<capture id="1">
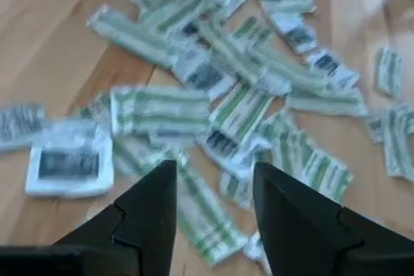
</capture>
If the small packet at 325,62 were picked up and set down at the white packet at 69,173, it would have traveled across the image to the left.
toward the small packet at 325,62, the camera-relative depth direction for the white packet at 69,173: farther
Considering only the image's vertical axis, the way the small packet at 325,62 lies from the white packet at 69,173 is up.
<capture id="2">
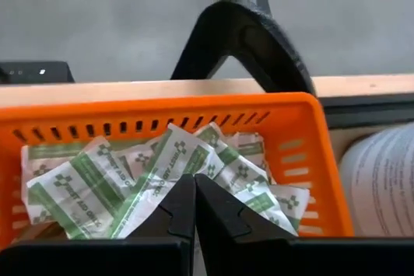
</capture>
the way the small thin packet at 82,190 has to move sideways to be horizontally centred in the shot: right.
